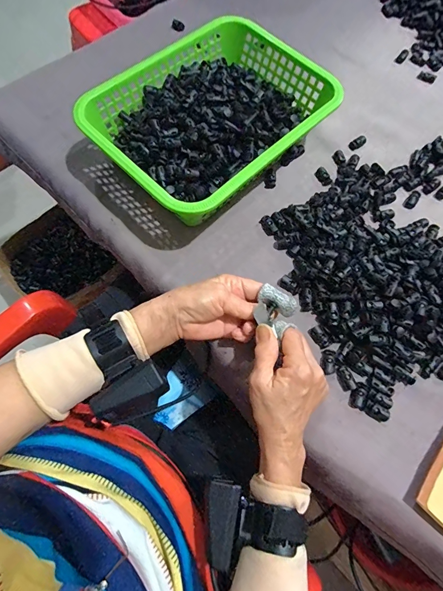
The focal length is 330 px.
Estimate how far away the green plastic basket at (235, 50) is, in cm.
44.9
